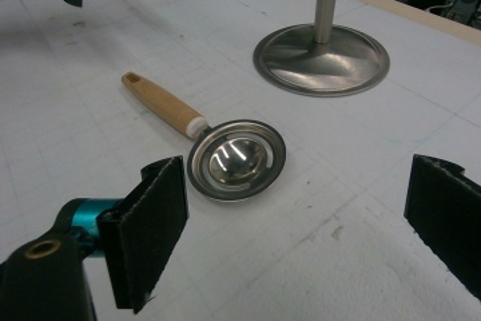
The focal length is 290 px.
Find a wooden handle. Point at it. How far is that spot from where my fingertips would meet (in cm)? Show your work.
Where the fingertips would meet: at (288, 177), depth ≈ 11.2 cm
Wooden handle: at (162, 103), depth ≈ 24.8 cm
Ahead = object depth − fingertip depth = 24.8 − 11.2 = 13.6 cm
Right of the fingertips ≈ -9.7 cm
Down from the fingertips ≈ -5.5 cm
Distance = √(ahead² + right² + down²) = √(13.6² + (-9.7)² + (-5.5)²) = 17.6 cm
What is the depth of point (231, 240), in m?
0.181
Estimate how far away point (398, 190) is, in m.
0.201
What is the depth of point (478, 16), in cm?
166.4
